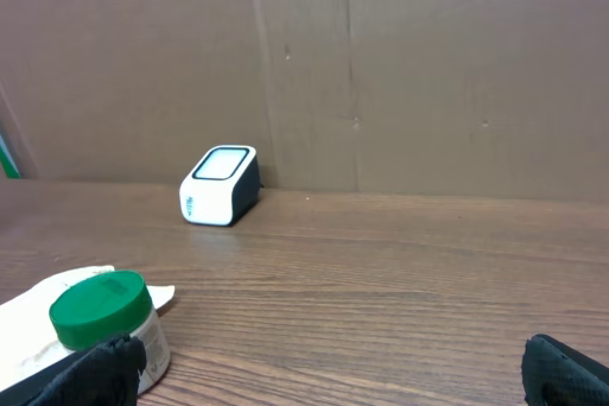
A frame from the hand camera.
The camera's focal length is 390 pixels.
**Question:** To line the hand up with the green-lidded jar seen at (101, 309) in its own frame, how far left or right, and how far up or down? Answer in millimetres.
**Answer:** left by 174 mm, down by 109 mm

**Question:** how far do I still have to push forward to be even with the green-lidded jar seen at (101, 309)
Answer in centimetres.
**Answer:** 15 cm

